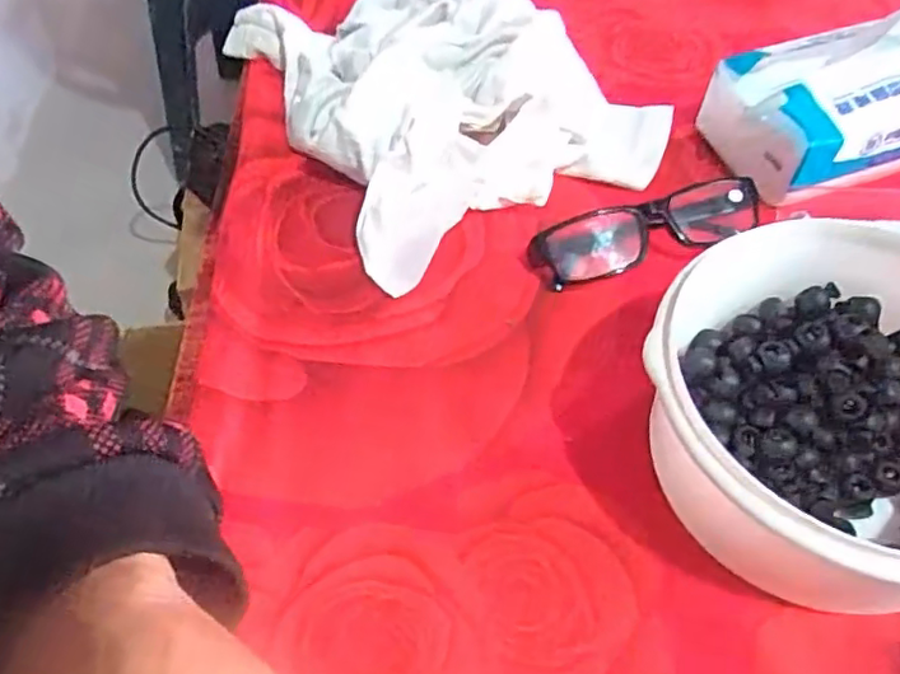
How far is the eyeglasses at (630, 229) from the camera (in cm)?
40.4
